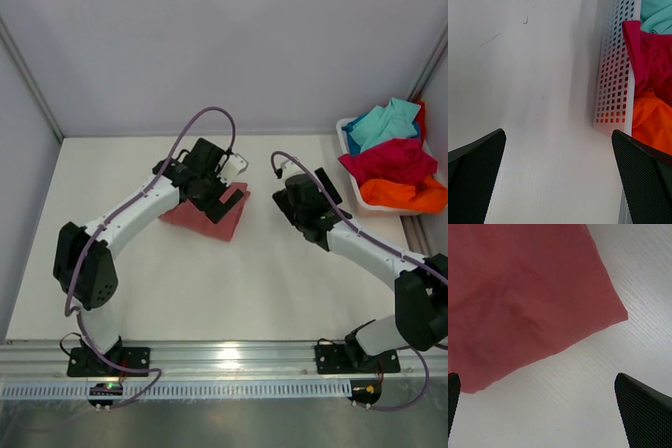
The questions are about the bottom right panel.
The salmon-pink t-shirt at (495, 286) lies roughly 0.13m from the fingertips.
